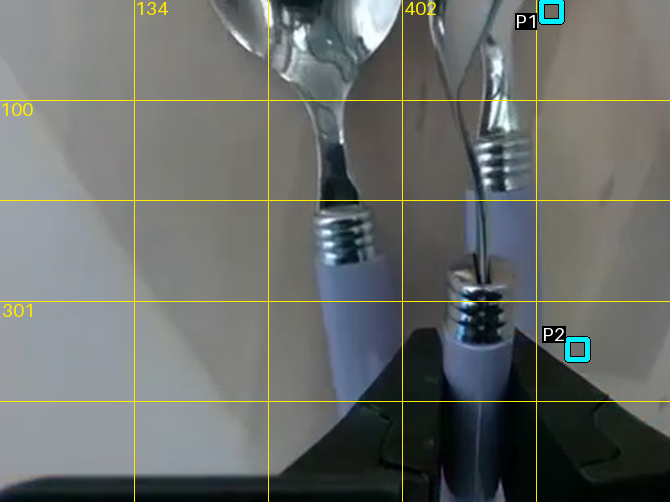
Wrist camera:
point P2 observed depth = 12.2 centimetres
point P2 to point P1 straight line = 7.0 centimetres
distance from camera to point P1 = 10.4 centimetres
